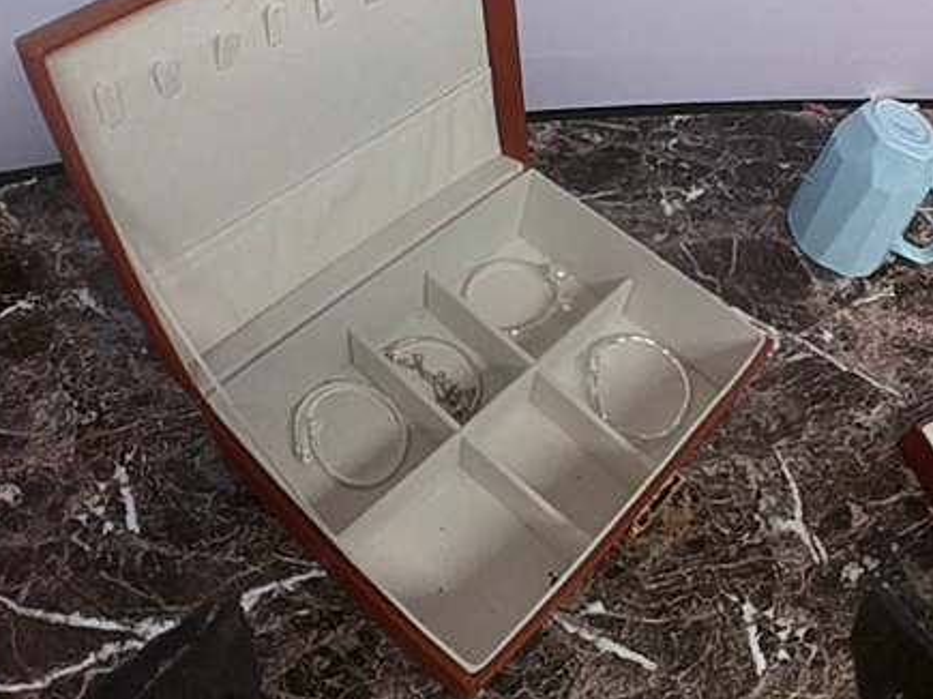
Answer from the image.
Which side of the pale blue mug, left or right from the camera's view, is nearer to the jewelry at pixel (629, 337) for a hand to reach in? Left.
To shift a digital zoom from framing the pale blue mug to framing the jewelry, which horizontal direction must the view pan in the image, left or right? Left.
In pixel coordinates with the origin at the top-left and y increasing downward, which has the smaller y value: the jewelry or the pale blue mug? The pale blue mug.
